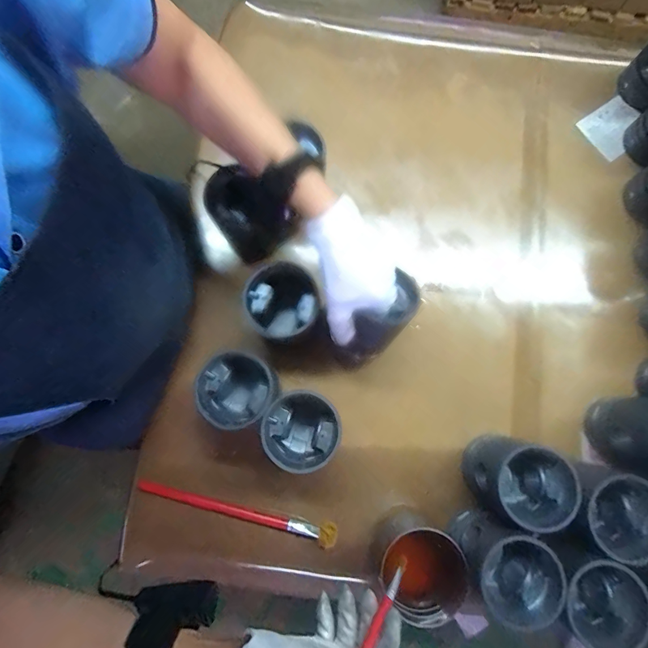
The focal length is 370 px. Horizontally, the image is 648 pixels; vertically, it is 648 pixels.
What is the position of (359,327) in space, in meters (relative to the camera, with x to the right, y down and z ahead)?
(0.041, 0.004, 0.427)

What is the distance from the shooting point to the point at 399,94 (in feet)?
2.071

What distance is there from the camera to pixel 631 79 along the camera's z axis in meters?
0.624

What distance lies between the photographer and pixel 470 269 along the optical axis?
1.873ft

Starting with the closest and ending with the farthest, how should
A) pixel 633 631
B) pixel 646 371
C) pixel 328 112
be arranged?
1. pixel 633 631
2. pixel 646 371
3. pixel 328 112

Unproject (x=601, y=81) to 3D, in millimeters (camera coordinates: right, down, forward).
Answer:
(490, -428, 645)

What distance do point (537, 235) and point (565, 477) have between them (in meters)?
0.370

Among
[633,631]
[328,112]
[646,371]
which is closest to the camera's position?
[633,631]

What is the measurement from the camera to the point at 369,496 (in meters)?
0.535

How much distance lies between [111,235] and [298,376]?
0.985ft

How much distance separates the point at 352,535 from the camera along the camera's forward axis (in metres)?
0.506

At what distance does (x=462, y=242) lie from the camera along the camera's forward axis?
0.584 m

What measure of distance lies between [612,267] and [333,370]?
18.16 inches

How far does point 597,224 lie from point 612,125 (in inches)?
7.66

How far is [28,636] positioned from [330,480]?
1.181 feet

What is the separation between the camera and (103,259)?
1.067 feet

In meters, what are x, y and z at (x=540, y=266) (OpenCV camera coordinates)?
(0.339, -0.090, 0.571)

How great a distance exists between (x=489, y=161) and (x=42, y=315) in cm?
66.3

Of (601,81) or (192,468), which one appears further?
(601,81)

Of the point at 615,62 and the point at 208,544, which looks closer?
the point at 208,544

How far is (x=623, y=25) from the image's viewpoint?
1.533 meters

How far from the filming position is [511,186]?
613 mm

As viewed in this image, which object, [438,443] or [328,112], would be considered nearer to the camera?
[438,443]
